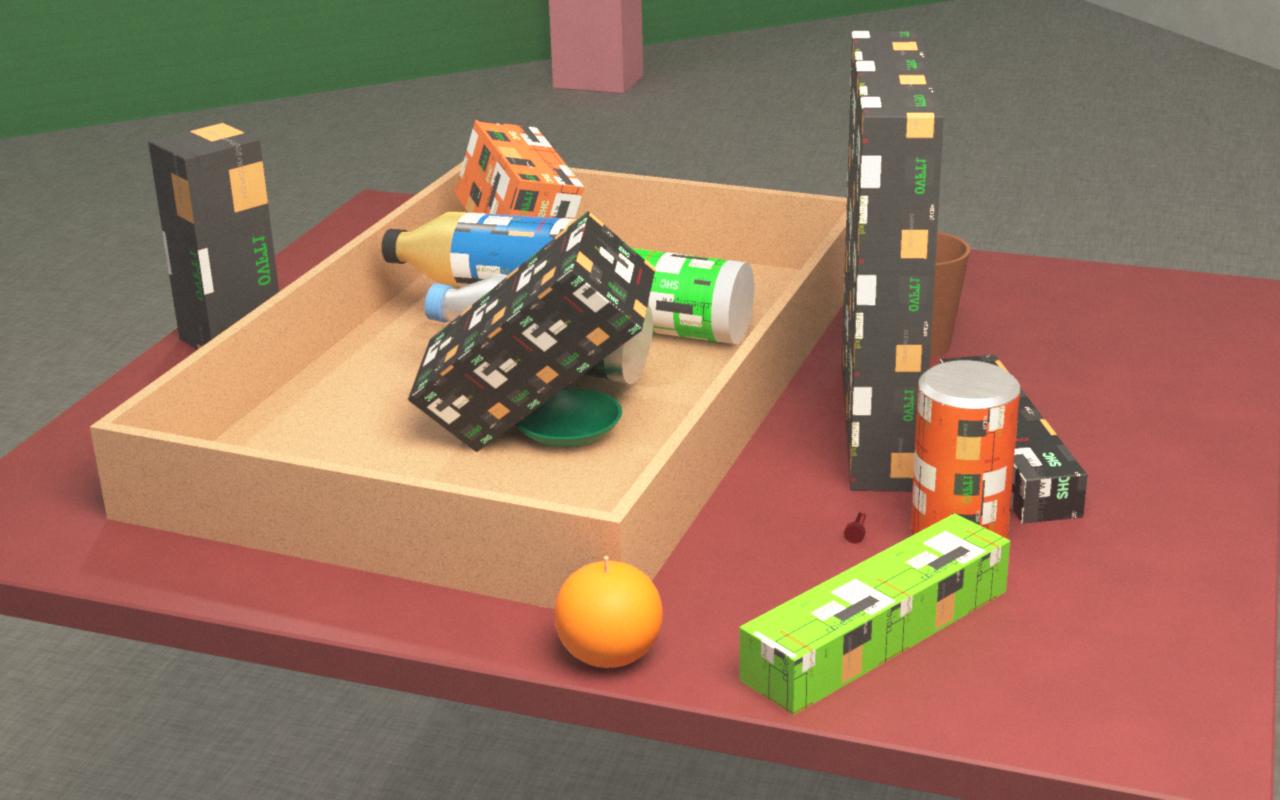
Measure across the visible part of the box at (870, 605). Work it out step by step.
True span ≈ 5.9 cm
Endpoints: (850, 569), (898, 653)
Apparent span = √((898 − 850)² + (653 − 569)²) = 97 px
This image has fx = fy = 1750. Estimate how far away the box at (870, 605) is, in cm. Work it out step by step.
Distance from the camera = focal length × true span ÷ apparent span = 1750 × 5.9 ÷ 97 = 106.4 cm
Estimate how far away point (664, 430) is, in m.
1.35
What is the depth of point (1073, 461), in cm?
122.6
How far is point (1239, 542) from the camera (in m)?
1.19
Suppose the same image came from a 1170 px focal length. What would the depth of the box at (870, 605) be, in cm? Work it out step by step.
Distance from the camera = focal length × true span ÷ apparent span = 1170 × 5.9 ÷ 97 = 71.2 cm
